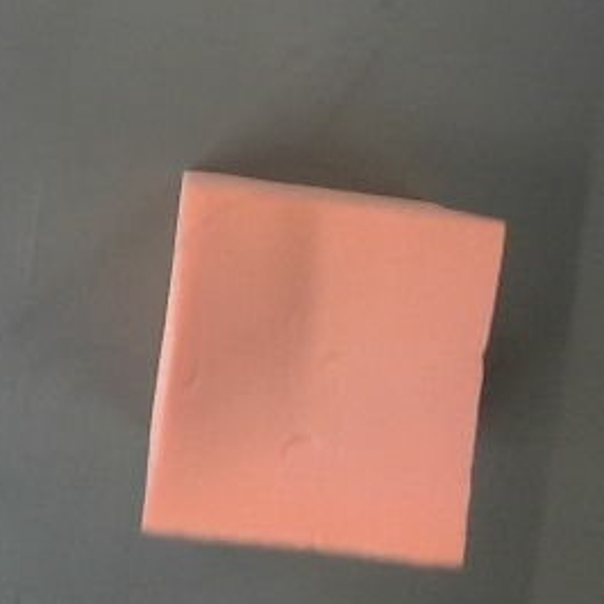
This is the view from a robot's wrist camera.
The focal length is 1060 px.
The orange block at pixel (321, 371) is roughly 0.056m across.
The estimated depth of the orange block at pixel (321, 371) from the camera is 0.186m.
